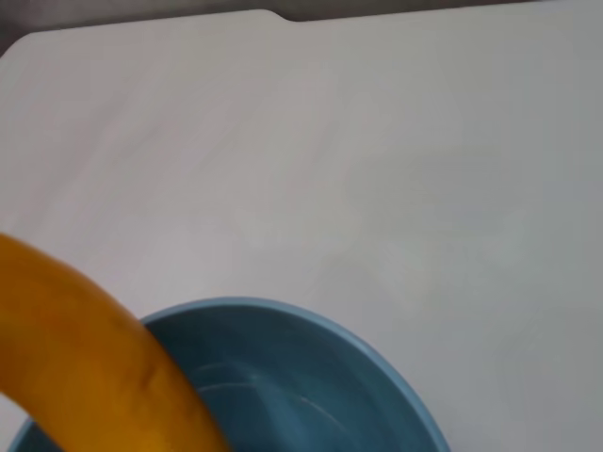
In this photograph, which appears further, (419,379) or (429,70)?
(429,70)

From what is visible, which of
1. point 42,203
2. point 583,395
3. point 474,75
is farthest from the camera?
point 42,203

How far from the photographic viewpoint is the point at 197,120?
47.0 centimetres

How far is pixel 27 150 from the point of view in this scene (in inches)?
20.63

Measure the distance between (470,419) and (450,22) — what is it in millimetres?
300

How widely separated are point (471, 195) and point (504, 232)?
3.3 centimetres

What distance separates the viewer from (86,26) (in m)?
0.626

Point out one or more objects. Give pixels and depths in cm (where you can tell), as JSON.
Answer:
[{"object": "shallow notch", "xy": [283, 14], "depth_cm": 54.2}, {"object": "banana", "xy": [85, 366]}]

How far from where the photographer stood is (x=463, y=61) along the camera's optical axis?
411 millimetres

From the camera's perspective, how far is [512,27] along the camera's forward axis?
414 mm

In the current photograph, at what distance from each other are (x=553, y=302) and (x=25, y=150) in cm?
46.0

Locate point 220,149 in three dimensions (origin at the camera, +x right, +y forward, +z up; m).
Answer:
(-0.068, 0.440, 0.060)

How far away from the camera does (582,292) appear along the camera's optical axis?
11.45 inches

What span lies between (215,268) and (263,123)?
130mm

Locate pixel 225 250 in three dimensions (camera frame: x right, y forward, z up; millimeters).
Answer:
(-55, 380, -16)

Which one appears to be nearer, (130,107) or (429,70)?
(429,70)

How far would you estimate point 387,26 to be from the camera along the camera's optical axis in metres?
0.461

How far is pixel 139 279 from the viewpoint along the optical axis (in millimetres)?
390
